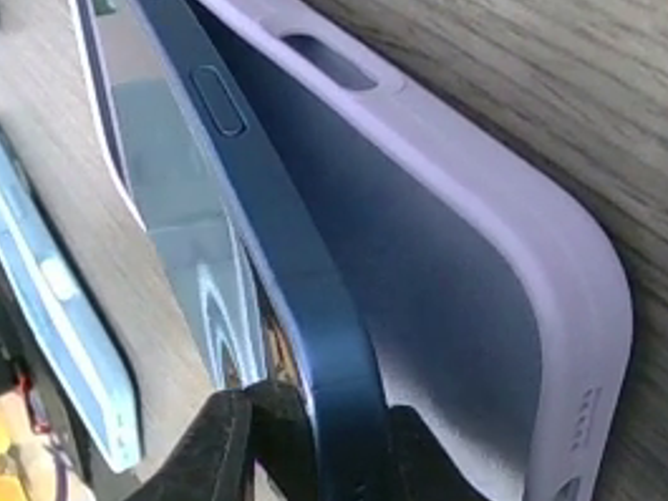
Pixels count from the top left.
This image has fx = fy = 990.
So how far is the phone at (291, 295) from the case at (528, 270)? (in cm)

approx. 2.5 cm

Of the two, the spot at (34, 192) and the phone at (291, 295), which is closest to the camera?

the phone at (291, 295)

Depth of the spot at (475, 46) from the viewer? (in cm)

approx. 11.7 cm

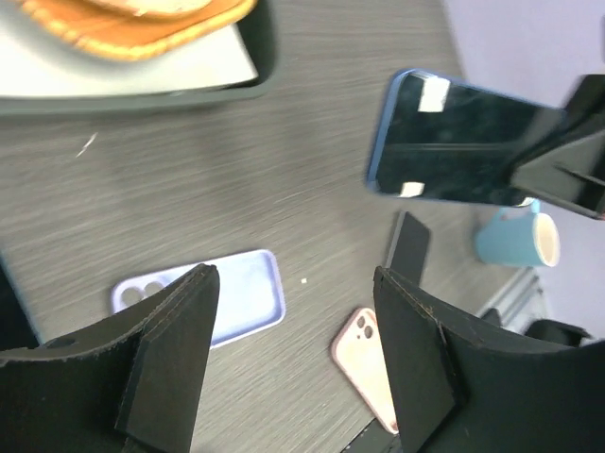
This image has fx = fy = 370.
So how far is the blue mug at (515, 239) from the dark tray at (256, 57)? (in cm)

approx. 47.1 cm

Of the two, the dark tray at (256, 57) and the blue mug at (515, 239), which is closest to the camera?

the dark tray

Depth of the spot at (11, 167) from the viewer? (in cm)

approx. 26.1 cm

